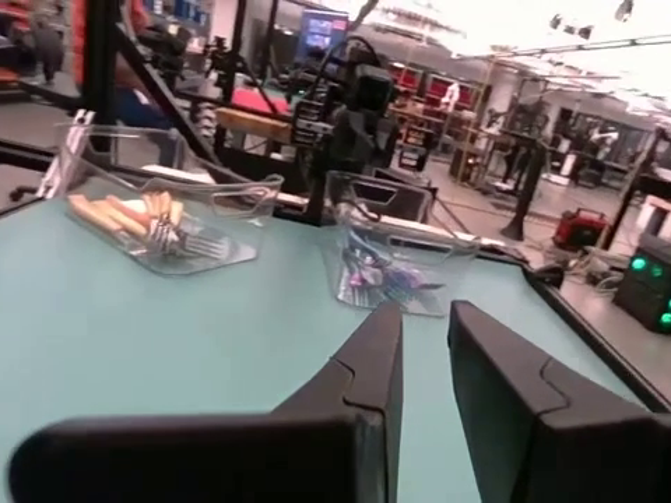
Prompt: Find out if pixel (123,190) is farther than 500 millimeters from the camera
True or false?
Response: True

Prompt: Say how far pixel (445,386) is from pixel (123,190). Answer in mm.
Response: 557 millimeters

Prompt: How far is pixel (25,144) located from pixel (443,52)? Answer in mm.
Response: 4617 millimeters

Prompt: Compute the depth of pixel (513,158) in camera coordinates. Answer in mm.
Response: 4860 millimeters

